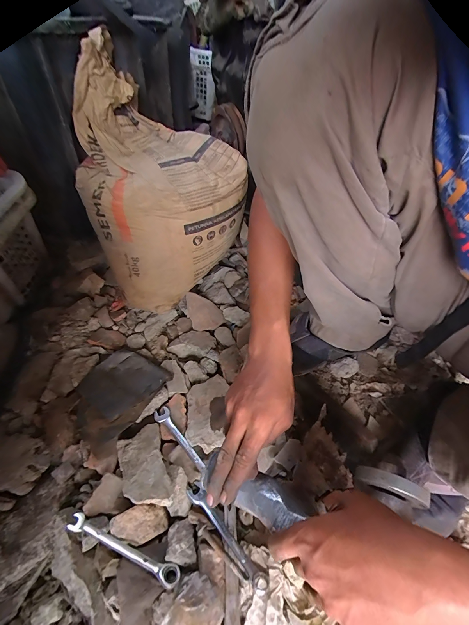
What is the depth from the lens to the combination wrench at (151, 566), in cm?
35.0
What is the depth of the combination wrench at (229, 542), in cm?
36.7
